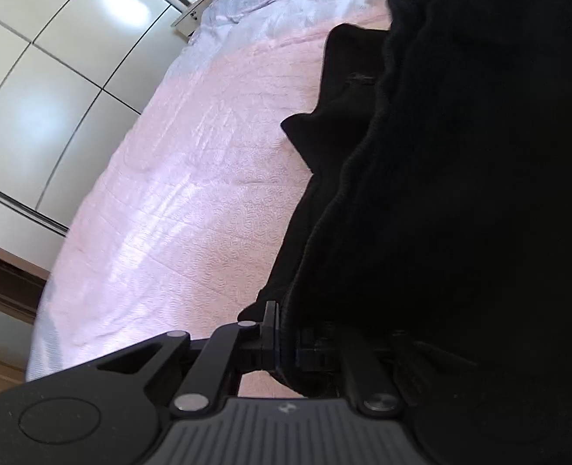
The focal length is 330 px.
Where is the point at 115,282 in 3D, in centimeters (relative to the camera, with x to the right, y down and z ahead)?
(-34.3, 10.1, 58.6)

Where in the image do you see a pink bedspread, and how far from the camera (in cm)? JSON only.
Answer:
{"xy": [188, 179], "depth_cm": 56.4}

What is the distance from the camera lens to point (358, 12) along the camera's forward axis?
18.54 inches

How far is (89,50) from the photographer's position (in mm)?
1537

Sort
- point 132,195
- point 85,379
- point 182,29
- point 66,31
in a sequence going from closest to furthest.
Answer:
point 85,379 < point 132,195 < point 66,31 < point 182,29

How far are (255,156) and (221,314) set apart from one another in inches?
8.97

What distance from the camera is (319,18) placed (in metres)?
0.552

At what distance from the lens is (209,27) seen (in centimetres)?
101.3

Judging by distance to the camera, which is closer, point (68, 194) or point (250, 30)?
point (250, 30)

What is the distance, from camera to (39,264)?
1.556 metres

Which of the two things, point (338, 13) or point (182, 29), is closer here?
point (338, 13)

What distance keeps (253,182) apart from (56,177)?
5.890 feet

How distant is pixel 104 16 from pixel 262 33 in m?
1.669

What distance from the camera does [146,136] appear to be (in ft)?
2.946

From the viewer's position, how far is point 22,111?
1.347 metres

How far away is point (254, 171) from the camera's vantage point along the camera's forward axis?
442mm

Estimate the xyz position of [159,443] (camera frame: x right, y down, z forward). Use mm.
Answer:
(-24, 40, 49)

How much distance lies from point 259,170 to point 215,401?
0.394m
